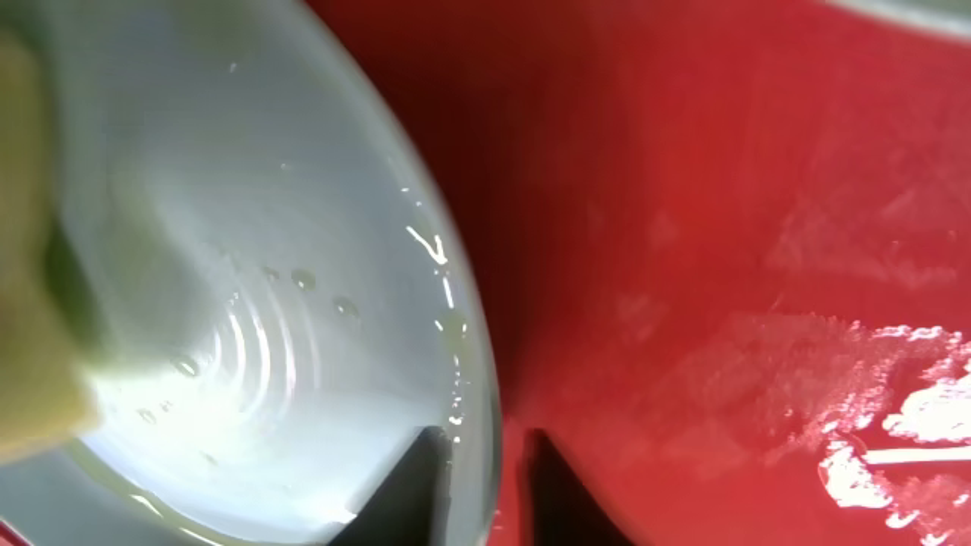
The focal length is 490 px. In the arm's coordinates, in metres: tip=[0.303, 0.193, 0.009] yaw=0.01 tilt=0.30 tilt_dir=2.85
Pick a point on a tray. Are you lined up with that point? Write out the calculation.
Tray: pixel (729, 226)
Spot straight below the gripper: (497, 413)
Error right in the picture ≈ 0.039 m
Error up in the picture ≈ 0.044 m
Picture right, in the arm's axes = (cos(yaw), sin(yaw)) = (cos(0.01), sin(0.01)) = (1.000, 0.010)
Picture up, in the arm's axes = (-sin(yaw), cos(yaw)) = (-0.010, 1.000)
Move = error right × picture right + error up × picture up = 0.039 × (1.000, 0.010) + 0.044 × (-0.010, 1.000) = (0.039, 0.044) m
Goal = tip + move = (0.303, 0.193) + (0.039, 0.044) = (0.342, 0.237) m
Distance to move = √(0.039² + 0.044²) = 0.059 m
Lined up (within 0.02 m)? 0.059 ≥ 0.02, so no
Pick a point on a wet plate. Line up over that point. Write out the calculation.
Wet plate: pixel (228, 226)
Spot straight below the gripper: (497, 413)
Error right in the picture ≈ -0.061 m
Error up in the picture ≈ 0.038 m
Picture right, in the arm's axes = (cos(yaw), sin(yaw)) = (cos(0.01), sin(0.01)) = (1.000, 0.010)
Picture up, in the arm's axes = (-sin(yaw), cos(yaw)) = (-0.010, 1.000)
Move = error right × picture right + error up × picture up = -0.061 × (1.000, 0.010) + 0.038 × (-0.010, 1.000) = (-0.061, 0.037) m
Goal = tip + move = (0.303, 0.193) + (-0.061, 0.037) = (0.242, 0.230) m
Distance to move = √((-0.061)² + 0.037²) = 0.071 m
Already lined up (within 0.02 m)? 0.071 ≥ 0.02, so no
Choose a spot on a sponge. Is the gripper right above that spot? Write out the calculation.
Sponge: pixel (23, 334)
Spot straight below the gripper: (497, 413)
Error right in the picture ≈ -0.115 m
Error up in the picture ≈ 0.009 m
Picture right, in the arm's axes = (cos(yaw), sin(yaw)) = (cos(0.01), sin(0.01)) = (1.000, 0.010)
Picture up, in the arm's axes = (-sin(yaw), cos(yaw)) = (-0.010, 1.000)
Move = error right × picture right + error up × picture up = -0.115 × (1.000, 0.010) + 0.009 × (-0.010, 1.000) = (-0.115, 0.008) m
Goal = tip + move = (0.303, 0.193) + (-0.115, 0.008) = (0.188, 0.201) m
Distance to move = √((-0.115)² + 0.008²) = 0.115 m
Lined up (within 0.02 m)? 0.115 ≥ 0.02, so no
